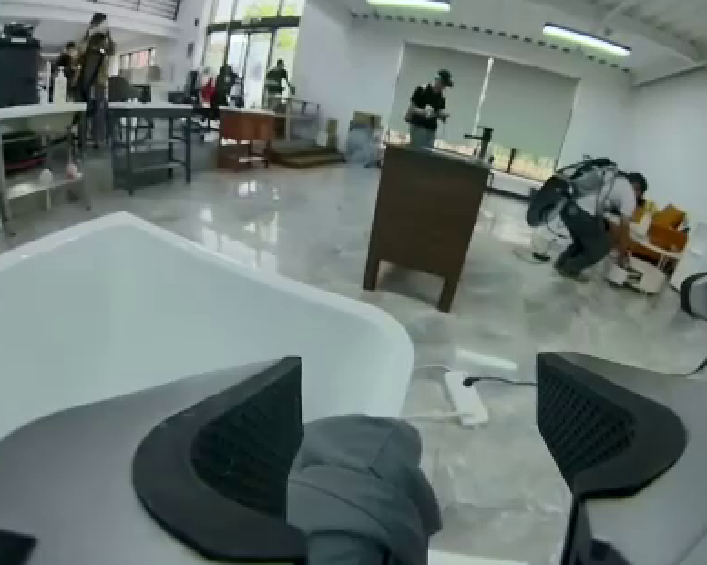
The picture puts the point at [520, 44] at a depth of 2.94 m.
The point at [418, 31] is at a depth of 3.42 m.
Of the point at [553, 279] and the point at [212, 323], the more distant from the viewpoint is the point at [553, 279].
